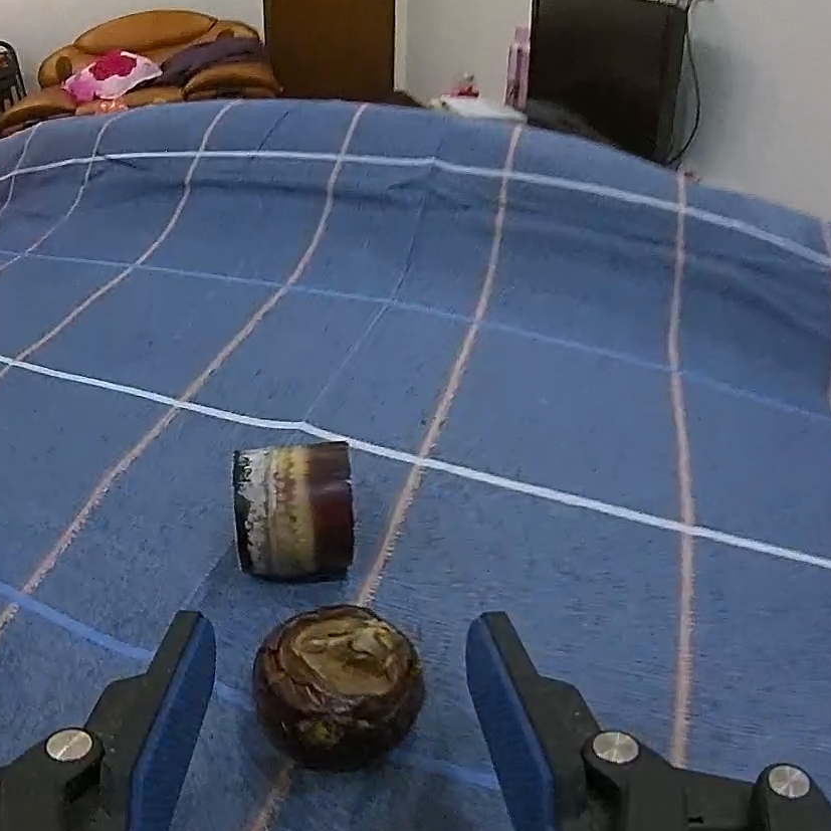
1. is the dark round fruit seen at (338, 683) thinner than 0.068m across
Yes
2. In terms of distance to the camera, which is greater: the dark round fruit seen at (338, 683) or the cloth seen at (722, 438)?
The cloth, by depth.
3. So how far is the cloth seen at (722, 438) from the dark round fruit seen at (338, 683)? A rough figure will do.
Just about 18cm.
